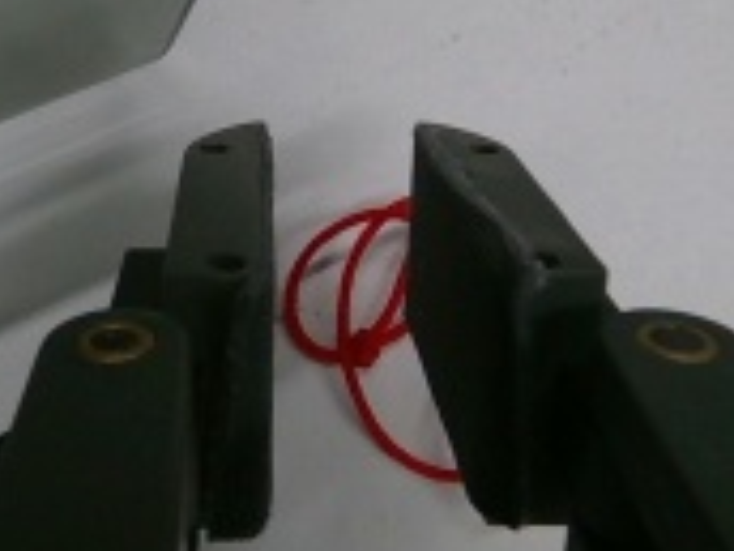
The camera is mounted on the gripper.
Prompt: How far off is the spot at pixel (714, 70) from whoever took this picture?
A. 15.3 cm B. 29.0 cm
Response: A

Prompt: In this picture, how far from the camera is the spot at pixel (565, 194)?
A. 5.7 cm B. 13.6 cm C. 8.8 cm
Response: B

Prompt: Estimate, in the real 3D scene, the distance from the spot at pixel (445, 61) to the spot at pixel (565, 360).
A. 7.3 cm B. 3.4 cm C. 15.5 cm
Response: A

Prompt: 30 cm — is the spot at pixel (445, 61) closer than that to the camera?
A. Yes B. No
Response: A

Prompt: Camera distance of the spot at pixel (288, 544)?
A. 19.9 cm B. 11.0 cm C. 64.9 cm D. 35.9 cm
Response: B

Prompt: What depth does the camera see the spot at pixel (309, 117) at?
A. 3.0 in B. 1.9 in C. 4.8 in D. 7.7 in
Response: C

